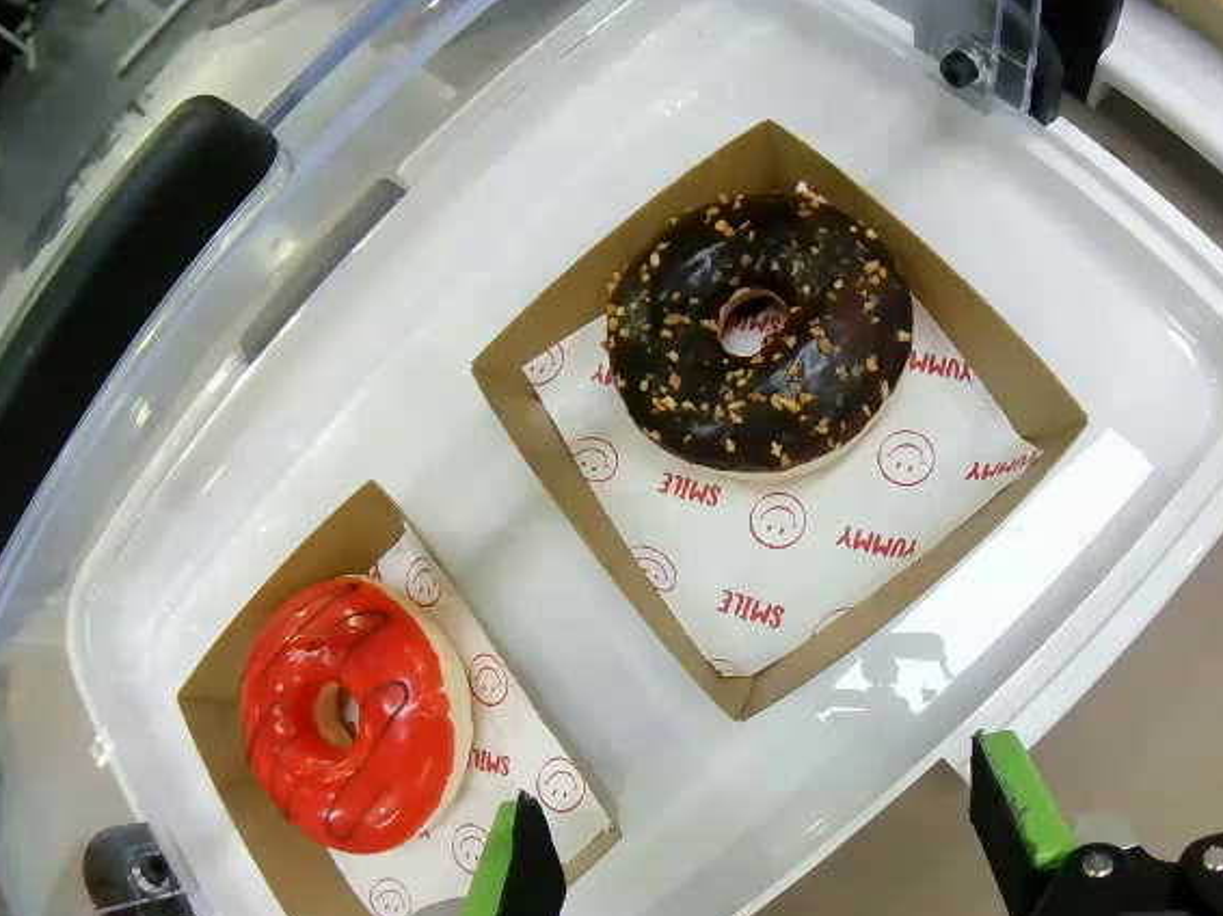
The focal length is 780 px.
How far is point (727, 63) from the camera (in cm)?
27.1
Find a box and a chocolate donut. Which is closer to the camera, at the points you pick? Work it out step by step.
Box: pixel (763, 158), depth ~ 23.6 cm
Chocolate donut: pixel (778, 407), depth ~ 21.2 cm
Compare the depths: 21.2 < 23.6
Answer: chocolate donut
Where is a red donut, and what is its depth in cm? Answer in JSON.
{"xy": [357, 692], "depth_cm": 23.5}
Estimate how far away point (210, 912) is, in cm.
25.1
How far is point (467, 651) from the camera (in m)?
0.246
